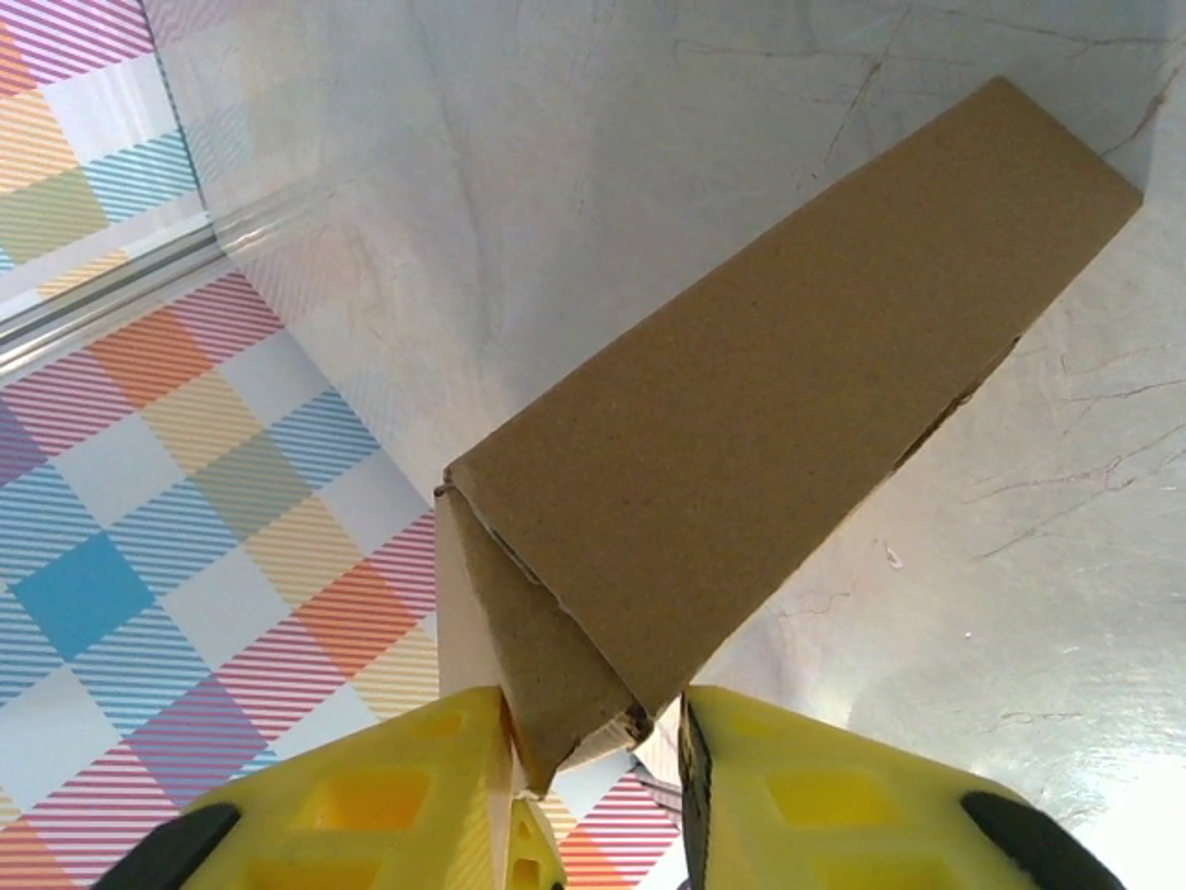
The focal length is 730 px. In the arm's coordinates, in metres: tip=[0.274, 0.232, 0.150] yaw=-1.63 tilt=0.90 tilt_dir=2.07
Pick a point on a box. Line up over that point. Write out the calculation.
Box: pixel (619, 523)
Spot straight below the gripper: (1078, 258)
Offset right in the image ≈ -0.012 m
Offset up in the image ≈ 0.017 m (measured in the arm's xy plane; from this camera angle, the point appears below the landing spot)
Image right, in the arm's axes = (cos(yaw), sin(yaw)) = (cos(-1.63), sin(-1.63)) = (-0.059, -0.998)
Image up, in the arm's axes = (-sin(yaw), cos(yaw)) = (0.998, -0.059)
Move = offset right · image right + offset up · image up = -0.012 · (-0.059, -0.998) + 0.017 · (0.998, -0.059) = (0.018, 0.011) m
Goal = tip + move = (0.274, 0.232) + (0.018, 0.011) = (0.292, 0.243) m
Distance to move = √(0.018² + 0.011²) = 0.021 m
Already lined up (within 0.02 m)? 0.021 ≥ 0.02, so no
